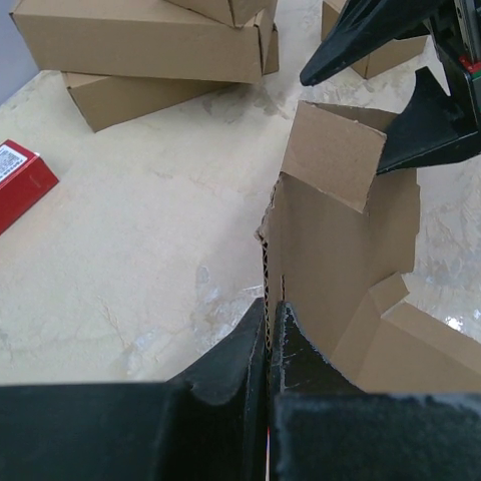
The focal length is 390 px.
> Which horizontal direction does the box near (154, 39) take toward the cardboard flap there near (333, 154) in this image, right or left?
right
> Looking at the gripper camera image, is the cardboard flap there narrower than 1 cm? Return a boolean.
false
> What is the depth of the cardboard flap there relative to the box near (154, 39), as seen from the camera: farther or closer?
closer
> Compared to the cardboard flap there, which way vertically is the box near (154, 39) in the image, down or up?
up
